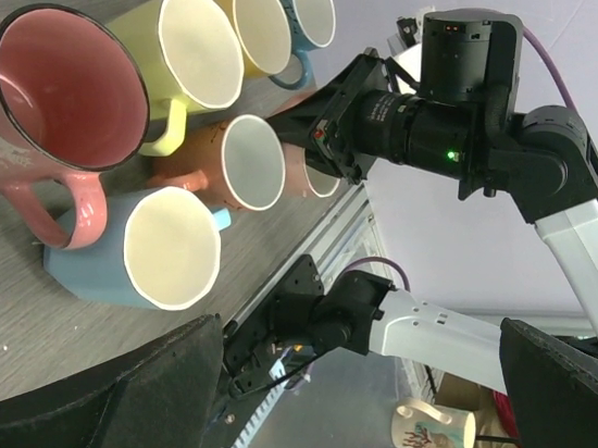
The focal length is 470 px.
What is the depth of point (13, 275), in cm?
32.7
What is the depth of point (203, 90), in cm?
35.1
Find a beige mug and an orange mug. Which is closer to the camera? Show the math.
Beige mug: at (433, 428), depth ~ 86.3 cm
Orange mug: at (224, 165), depth ~ 37.1 cm
Depths: 37.1 < 86.3
Closer to the camera: orange mug
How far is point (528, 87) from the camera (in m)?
0.62
